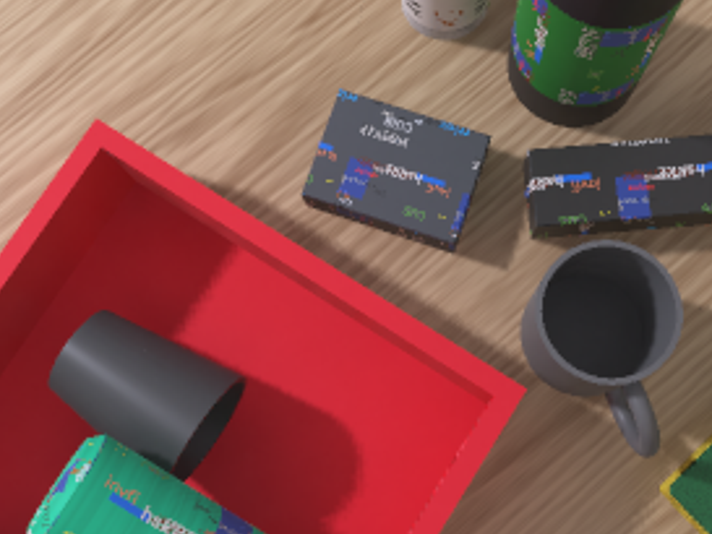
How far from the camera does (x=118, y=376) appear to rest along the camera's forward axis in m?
0.567

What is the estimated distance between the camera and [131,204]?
0.650 m

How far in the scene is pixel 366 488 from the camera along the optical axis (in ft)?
2.015

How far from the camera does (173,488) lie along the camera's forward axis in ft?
1.749

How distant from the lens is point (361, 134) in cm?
62.2

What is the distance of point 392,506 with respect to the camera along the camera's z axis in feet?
2.006

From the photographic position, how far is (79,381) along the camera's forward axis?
1.878 feet

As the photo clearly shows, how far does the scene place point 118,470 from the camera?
52.1cm
